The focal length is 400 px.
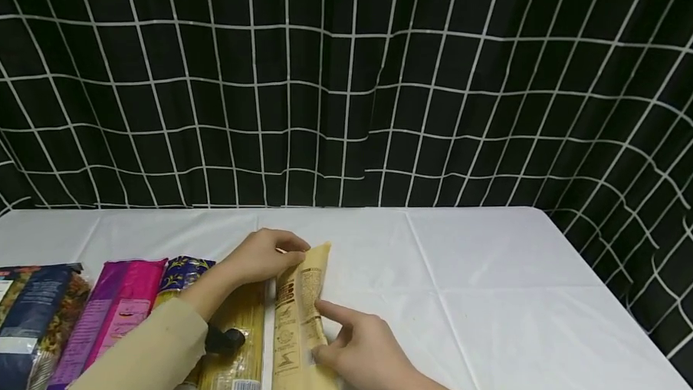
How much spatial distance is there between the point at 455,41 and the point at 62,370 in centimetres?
70.5

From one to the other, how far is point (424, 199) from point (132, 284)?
1.704 ft

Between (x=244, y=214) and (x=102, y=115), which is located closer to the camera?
(x=102, y=115)

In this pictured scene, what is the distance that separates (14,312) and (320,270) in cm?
37.8

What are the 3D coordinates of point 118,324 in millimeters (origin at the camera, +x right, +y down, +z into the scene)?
(-294, 185, 481)

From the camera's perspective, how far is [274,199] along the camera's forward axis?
73.4 cm

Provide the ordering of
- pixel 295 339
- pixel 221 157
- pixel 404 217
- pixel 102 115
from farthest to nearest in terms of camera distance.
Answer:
pixel 404 217 → pixel 221 157 → pixel 102 115 → pixel 295 339

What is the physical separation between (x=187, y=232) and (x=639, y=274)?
2.393 feet

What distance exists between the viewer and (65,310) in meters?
0.474

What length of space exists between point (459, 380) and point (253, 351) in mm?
256

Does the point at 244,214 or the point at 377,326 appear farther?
the point at 244,214

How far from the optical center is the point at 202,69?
1.920 feet

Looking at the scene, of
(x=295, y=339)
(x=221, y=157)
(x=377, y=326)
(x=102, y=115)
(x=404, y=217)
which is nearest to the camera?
(x=377, y=326)

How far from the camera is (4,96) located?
54.9 centimetres

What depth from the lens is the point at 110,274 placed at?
544 mm

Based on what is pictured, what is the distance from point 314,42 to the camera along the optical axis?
582mm

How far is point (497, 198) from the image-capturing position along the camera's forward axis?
2.592 ft

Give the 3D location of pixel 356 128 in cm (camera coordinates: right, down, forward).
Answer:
(1.5, -11.7, 64.9)

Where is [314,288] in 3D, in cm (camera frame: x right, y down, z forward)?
(-4.1, 13.6, 51.3)

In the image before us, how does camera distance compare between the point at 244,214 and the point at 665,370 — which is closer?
the point at 665,370

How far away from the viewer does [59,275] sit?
1.621ft

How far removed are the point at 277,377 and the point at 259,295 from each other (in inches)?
5.18

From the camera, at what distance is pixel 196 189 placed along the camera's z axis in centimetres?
70.8
